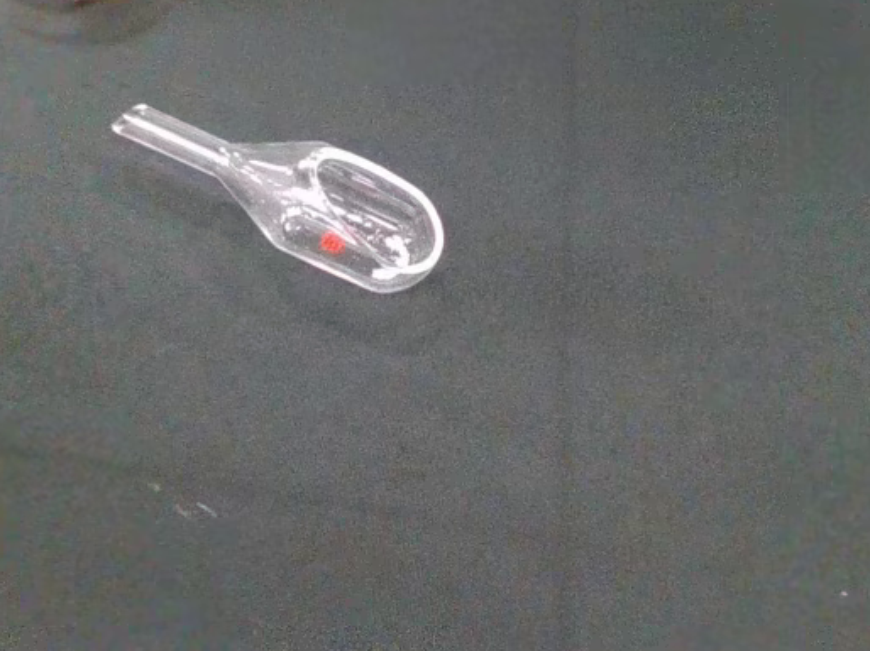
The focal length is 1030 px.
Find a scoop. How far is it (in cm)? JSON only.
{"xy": [319, 207], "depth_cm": 32.2}
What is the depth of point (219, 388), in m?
0.293
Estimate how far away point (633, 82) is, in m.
0.424
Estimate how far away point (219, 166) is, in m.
0.325
